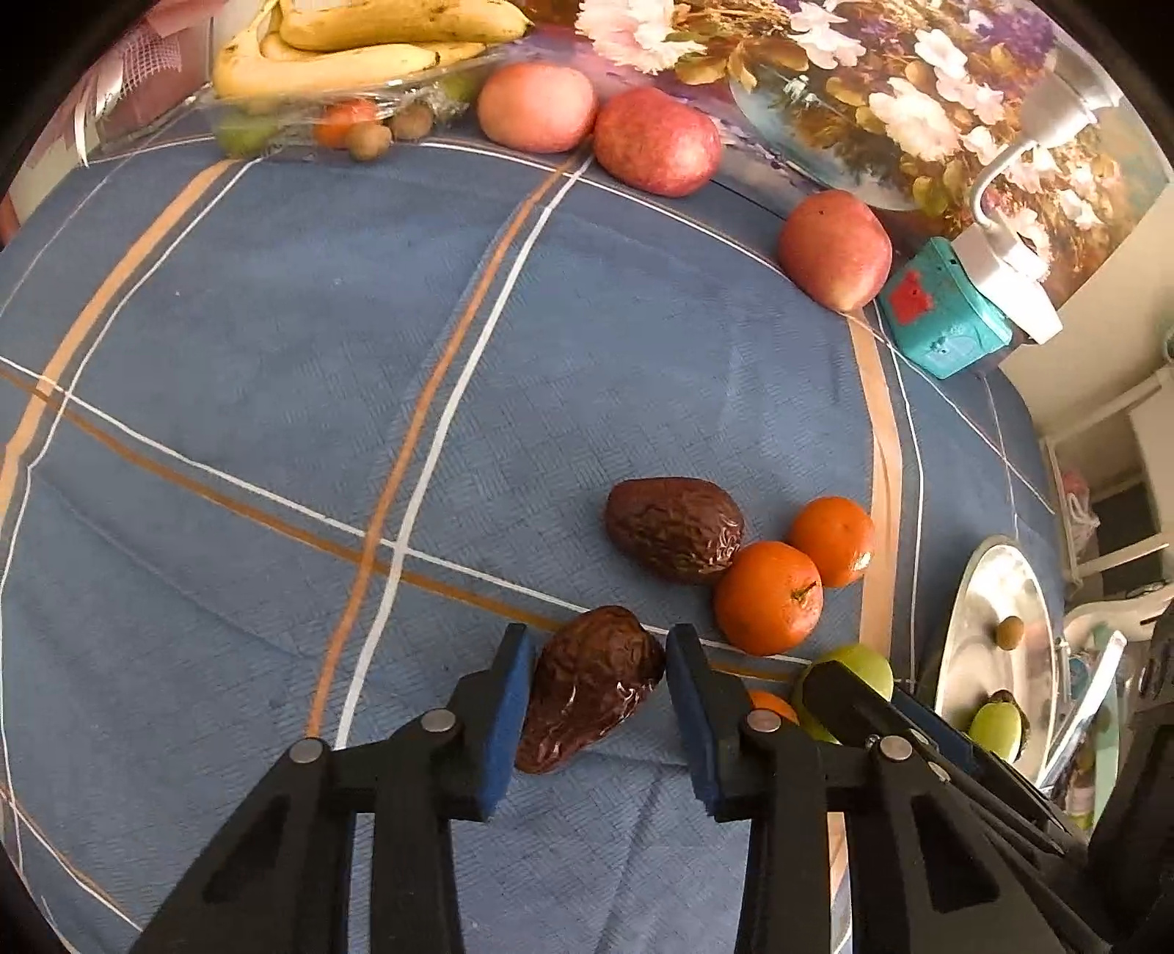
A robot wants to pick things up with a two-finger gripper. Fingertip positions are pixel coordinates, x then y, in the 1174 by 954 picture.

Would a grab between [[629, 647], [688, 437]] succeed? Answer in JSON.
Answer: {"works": true}

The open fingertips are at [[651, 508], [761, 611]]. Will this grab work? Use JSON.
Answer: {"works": false, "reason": "too_narrow"}

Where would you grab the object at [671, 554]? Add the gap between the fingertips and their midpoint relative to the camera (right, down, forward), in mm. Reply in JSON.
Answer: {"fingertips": [[666, 625], [745, 507]], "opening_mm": 54, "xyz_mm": [39, 16, 147]}

